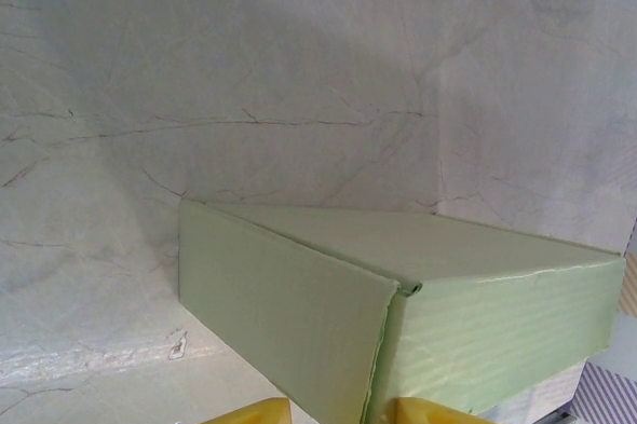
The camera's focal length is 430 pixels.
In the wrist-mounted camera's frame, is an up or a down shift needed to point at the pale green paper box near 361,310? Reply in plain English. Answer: In the gripper's camera frame, the direction toward the pale green paper box is up.
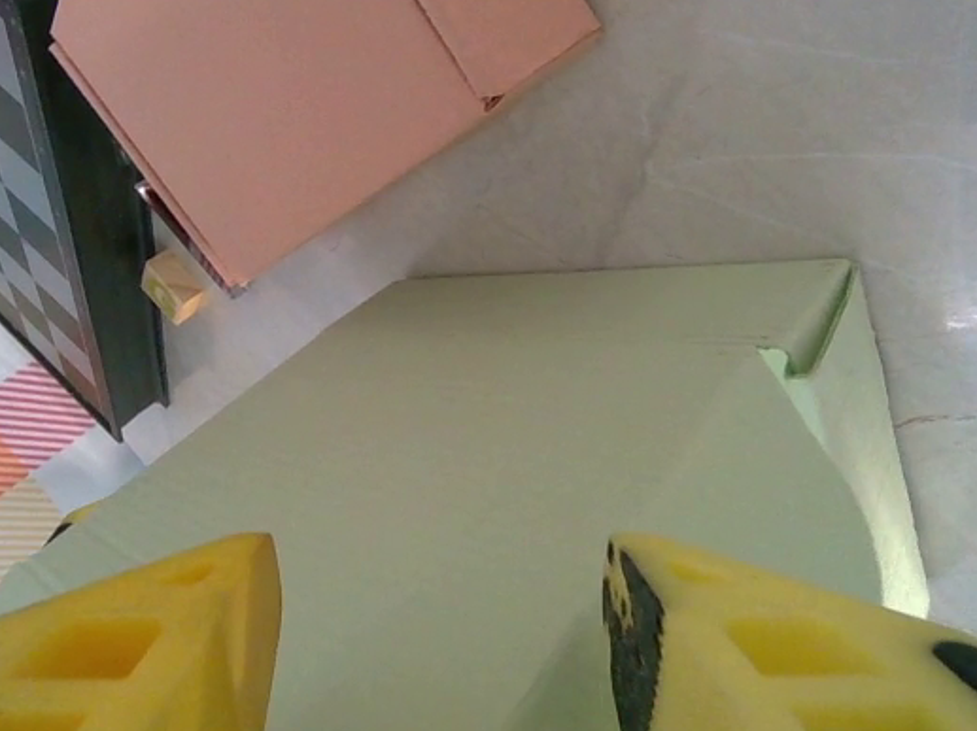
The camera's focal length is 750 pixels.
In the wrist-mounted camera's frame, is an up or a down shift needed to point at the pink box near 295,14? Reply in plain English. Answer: In the gripper's camera frame, the direction toward the pink box near 295,14 is up.
